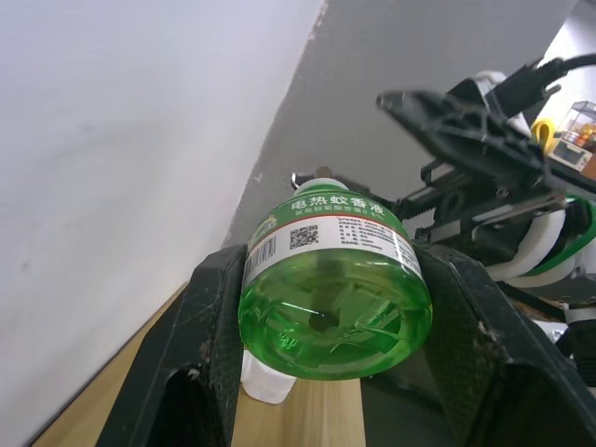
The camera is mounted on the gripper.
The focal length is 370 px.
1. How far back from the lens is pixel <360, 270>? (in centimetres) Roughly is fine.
7
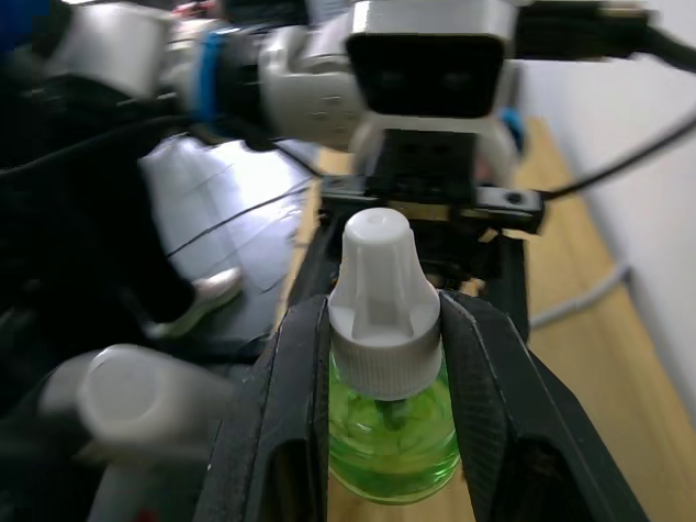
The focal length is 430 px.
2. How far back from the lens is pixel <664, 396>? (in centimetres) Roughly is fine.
30
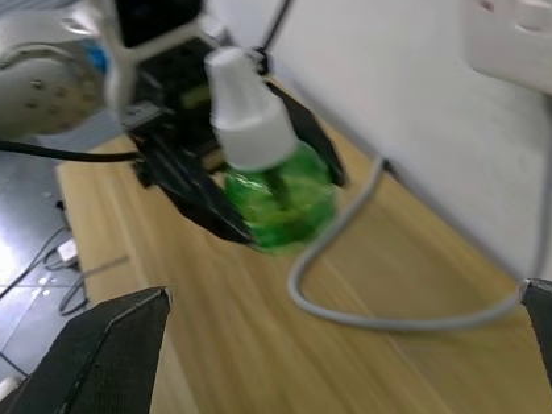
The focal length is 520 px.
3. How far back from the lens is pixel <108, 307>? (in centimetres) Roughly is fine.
9
